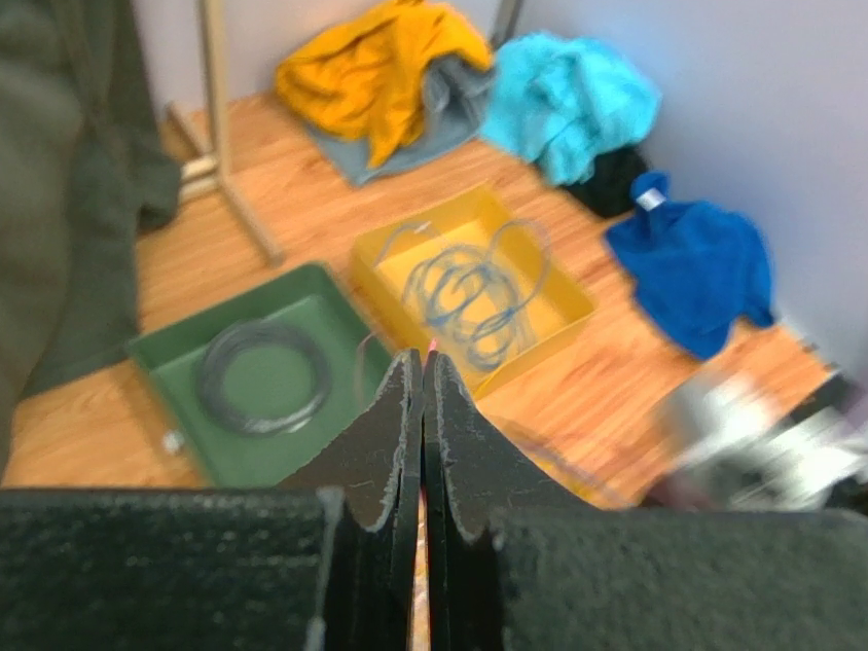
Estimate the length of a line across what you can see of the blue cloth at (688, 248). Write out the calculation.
Actual size ≈ 21.6 cm
Edge pixels: (647, 172), (731, 329)
Size in pixels = √((731 − 647)² + (329 − 172)²) = 178 px
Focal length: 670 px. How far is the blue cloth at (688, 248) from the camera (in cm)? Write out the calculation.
Distance = focal length × actual size / size in pixels = 670 × 21.6 / 178 = 81.3 cm
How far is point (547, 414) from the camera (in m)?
0.67
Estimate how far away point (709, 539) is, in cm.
3.2
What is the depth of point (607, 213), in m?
0.85
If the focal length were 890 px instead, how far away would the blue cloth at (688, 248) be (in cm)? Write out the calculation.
Distance = focal length × actual size / size in pixels = 890 × 21.6 / 178 = 108.0 cm
